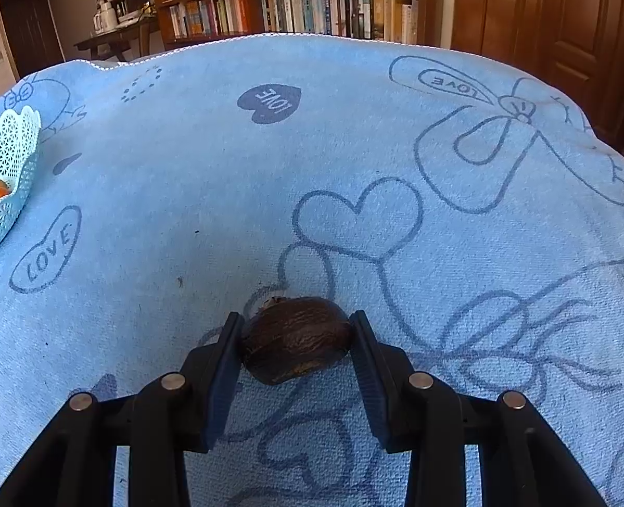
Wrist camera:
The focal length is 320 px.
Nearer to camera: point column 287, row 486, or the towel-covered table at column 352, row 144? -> Point column 287, row 486.
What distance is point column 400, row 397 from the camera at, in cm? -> Approx. 7.2 centimetres.
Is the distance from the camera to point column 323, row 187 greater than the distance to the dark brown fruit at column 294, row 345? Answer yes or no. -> Yes.
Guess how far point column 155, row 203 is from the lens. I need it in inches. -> Approx. 7.7 inches.
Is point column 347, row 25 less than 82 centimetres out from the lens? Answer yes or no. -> No.
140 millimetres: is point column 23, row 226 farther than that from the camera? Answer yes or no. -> Yes.
